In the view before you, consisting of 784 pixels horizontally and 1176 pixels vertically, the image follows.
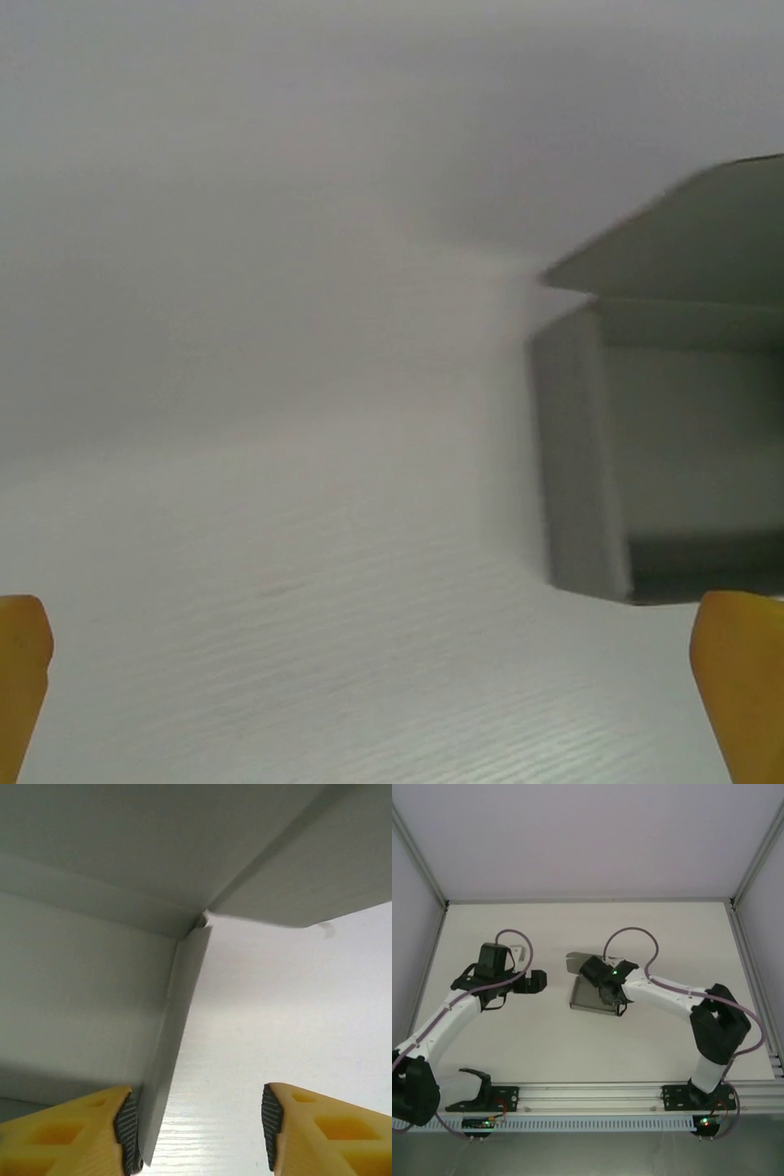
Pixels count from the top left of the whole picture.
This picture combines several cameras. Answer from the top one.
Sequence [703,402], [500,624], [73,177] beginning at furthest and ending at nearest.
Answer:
[703,402] > [500,624] > [73,177]

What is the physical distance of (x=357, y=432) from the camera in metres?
0.24

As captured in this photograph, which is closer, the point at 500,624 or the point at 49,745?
the point at 49,745

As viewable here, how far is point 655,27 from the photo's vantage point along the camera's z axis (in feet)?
1.13

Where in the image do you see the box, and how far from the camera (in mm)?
[711,456], 298 mm

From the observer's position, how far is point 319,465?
232 mm

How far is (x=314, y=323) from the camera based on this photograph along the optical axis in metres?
0.24

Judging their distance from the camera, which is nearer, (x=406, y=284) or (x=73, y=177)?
(x=73, y=177)

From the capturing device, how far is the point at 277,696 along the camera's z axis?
0.692 feet

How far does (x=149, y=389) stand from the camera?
0.21 meters

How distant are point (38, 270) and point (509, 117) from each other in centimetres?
21.3

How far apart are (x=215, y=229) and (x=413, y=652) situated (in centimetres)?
17.1

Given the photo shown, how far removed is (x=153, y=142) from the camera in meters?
0.23

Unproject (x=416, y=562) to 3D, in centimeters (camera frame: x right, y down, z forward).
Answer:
(0.9, 6.3, 23.8)

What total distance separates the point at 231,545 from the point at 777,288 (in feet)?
0.70

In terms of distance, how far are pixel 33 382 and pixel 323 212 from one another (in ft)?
0.41

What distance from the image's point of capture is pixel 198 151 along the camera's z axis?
0.785ft

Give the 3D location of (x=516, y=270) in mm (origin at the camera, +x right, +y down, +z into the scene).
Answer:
(54, -53, 281)
